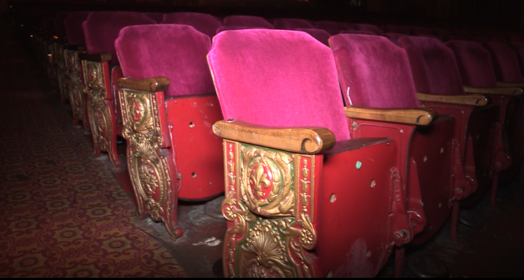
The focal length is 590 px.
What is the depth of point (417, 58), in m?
2.572
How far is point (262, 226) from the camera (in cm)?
170.9
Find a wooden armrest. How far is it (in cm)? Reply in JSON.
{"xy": [276, 136], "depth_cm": 155.6}
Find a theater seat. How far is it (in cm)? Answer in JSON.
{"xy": [168, 118], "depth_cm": 225.0}
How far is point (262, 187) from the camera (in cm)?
165.0
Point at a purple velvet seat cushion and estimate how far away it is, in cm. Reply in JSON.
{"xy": [277, 79], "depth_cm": 190.5}
